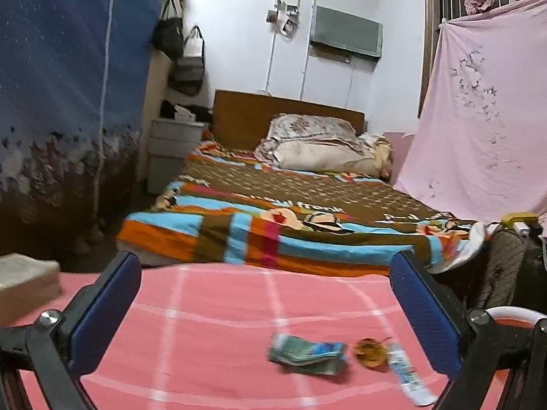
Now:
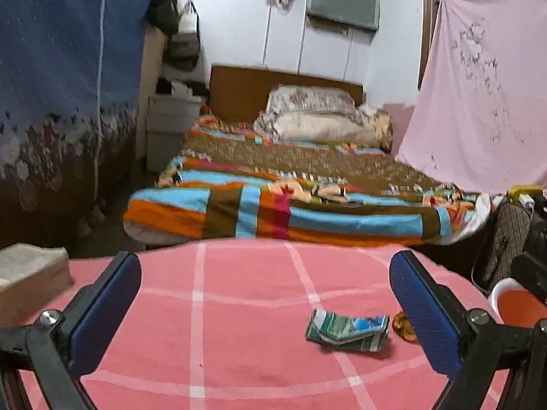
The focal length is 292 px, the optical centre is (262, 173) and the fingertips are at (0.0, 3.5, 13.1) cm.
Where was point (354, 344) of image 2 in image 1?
[311, 366]
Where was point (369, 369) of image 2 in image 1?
[323, 391]
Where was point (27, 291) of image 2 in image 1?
[20, 296]
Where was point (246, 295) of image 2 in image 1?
[217, 315]
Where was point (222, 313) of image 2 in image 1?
[192, 330]
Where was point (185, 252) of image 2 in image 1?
[167, 273]
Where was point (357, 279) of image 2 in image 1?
[325, 307]
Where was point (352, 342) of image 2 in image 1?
[310, 364]
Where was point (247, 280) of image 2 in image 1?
[220, 302]
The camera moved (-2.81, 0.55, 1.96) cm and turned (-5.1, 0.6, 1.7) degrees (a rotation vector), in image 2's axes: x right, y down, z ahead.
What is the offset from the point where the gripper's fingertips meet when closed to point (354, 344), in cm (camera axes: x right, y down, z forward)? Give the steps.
In image 1: (311, 366)
Lens distortion: too large to triangulate
Estimated depth: about 18.3 cm
Right of the camera: about 6.9 cm
Down from the camera: about 12.8 cm
From the fingertips = (right, down, depth) - fingertips = (6.9, 12.8, 18.3) - (0.0, 3.5, 13.1) = (6.9, 9.3, 5.2) cm
Would the fingertips close on that exact spot? no
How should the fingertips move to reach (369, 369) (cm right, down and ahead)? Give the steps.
In image 1: (323, 391)
Lens distortion: too large to triangulate
Estimated depth: about 16.5 cm
Right of the camera: about 7.8 cm
Down from the camera: about 14.2 cm
From the fingertips = (right, down, depth) - fingertips = (7.8, 14.2, 16.5) - (0.0, 3.5, 13.1) = (7.8, 10.7, 3.4) cm
Would the fingertips close on that exact spot? no
